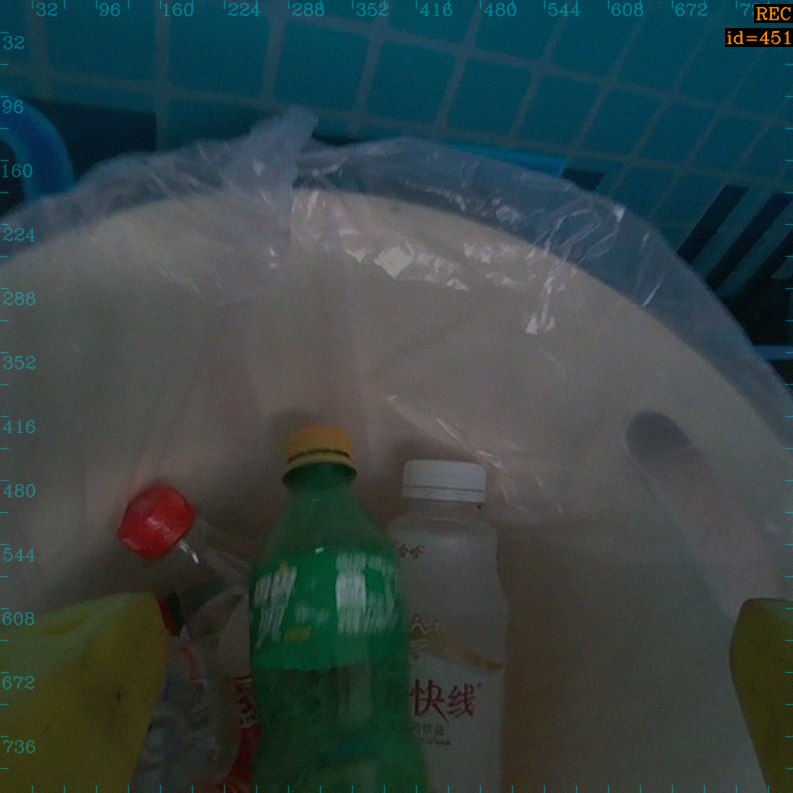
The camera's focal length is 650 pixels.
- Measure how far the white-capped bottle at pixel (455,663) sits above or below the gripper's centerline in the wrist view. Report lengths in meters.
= 0.155 down
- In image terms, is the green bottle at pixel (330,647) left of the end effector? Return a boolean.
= True
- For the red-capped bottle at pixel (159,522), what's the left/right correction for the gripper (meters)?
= 0.124 left
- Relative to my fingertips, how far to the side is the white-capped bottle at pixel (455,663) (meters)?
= 0.004 right
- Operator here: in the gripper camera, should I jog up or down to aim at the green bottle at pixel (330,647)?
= down
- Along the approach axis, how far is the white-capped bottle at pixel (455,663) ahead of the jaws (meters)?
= 0.126
